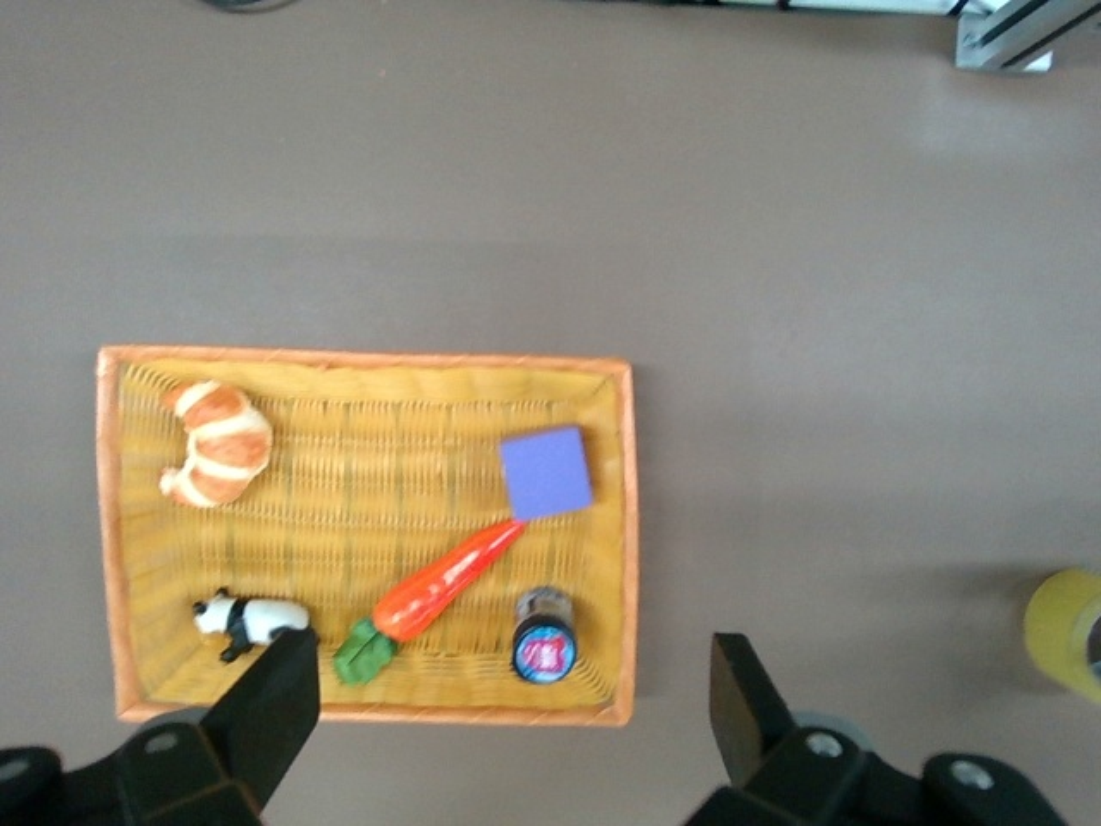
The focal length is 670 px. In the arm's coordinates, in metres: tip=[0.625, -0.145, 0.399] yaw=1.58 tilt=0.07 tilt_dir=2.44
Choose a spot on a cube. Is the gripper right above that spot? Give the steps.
Cube: pixel (544, 463)
Spot straight below the gripper: (521, 490)
Error right in the image ≈ 0.017 m
Error up in the image ≈ 0.020 m
Image right, in the arm's axes = (cos(yaw), sin(yaw)) = (cos(1.58), sin(1.58)) = (-0.009, 1.000)
Image up, in the arm's axes = (-sin(yaw), cos(yaw)) = (-1.000, -0.009)
Move = error right · image right + error up · image up = 0.017 · (-0.009, 1.000) + 0.020 · (-1.000, -0.009) = (-0.020, 0.017) m
New position = tip + move = (0.625, -0.145) + (-0.020, 0.017) = (0.605, -0.128) m
Length of the move = √((-0.020)² + 0.017²) = 0.026 m
Lined up (within 0.02 m)? 0.026 ≥ 0.02, so no
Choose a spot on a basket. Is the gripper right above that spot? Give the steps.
Basket: pixel (381, 477)
Spot straight below the gripper: (521, 490)
Error right in the image ≈ -0.118 m
Error up in the image ≈ 0.005 m
Image right, in the arm's axes = (cos(yaw), sin(yaw)) = (cos(1.58), sin(1.58)) = (-0.009, 1.000)
Image up, in the arm's axes = (-sin(yaw), cos(yaw)) = (-1.000, -0.009)
Move = error right · image right + error up · image up = -0.118 · (-0.009, 1.000) + 0.005 · (-1.000, -0.009) = (-0.004, -0.118) m
New position = tip + move = (0.625, -0.145) + (-0.004, -0.118) = (0.621, -0.263) m
Length of the move = √((-0.004)² + (-0.118)²) = 0.118 m
Lined up (within 0.02 m)? 0.118 ≥ 0.02, so no
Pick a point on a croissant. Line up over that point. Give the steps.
Croissant: pixel (227, 429)
Spot straight below the gripper: (521, 490)
Error right in the image ≈ -0.223 m
Error up in the image ≈ 0.050 m
Image right, in the arm's axes = (cos(yaw), sin(yaw)) = (cos(1.58), sin(1.58)) = (-0.009, 1.000)
Image up, in the arm's axes = (-sin(yaw), cos(yaw)) = (-1.000, -0.009)
Move = error right · image right + error up · image up = -0.223 · (-0.009, 1.000) + 0.050 · (-1.000, -0.009) = (-0.048, -0.223) m
New position = tip + move = (0.625, -0.145) + (-0.048, -0.223) = (0.577, -0.368) m
Length of the move = √((-0.048)² + (-0.223)²) = 0.228 m
Lined up before the move (within 0.02 m)? 0.228 ≥ 0.02, so no
